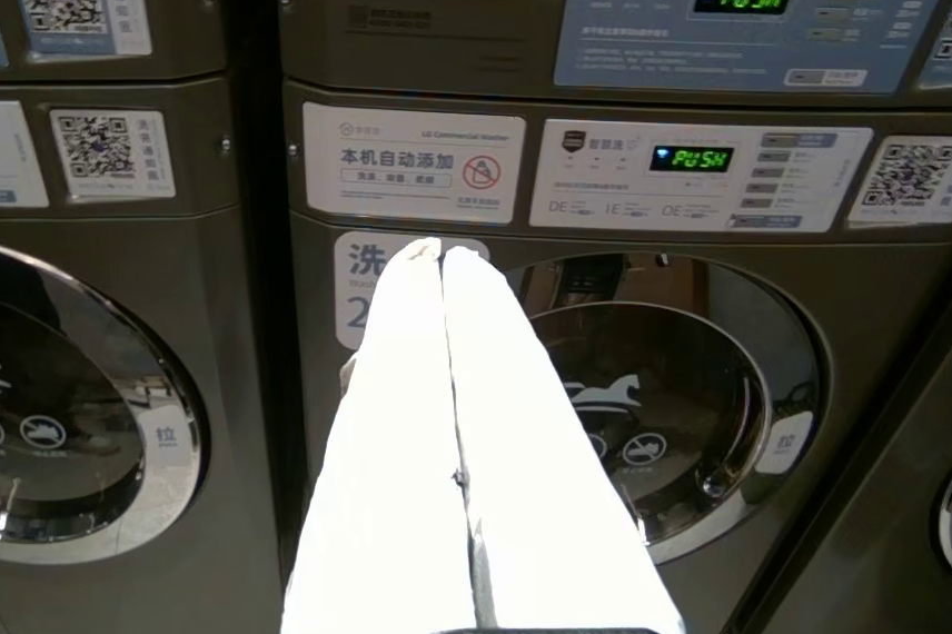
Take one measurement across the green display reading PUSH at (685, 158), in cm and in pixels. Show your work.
Real size: about 7.1 cm
Edges: (652, 158), (731, 160)
Size in pixels = sqrt((731 - 652)^2 + (160 - 158)^2) = 79 px
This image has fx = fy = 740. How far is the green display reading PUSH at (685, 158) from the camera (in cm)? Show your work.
Depth = focal length * real size / size in pixels = 740 * 7.1 / 79 = 66.5 cm
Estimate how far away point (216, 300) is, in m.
0.810
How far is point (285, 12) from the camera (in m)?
0.616
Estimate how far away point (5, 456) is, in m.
0.974
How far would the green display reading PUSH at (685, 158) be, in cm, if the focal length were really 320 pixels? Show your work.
Depth = focal length * real size / size in pixels = 320 * 7.1 / 79 = 28.8 cm
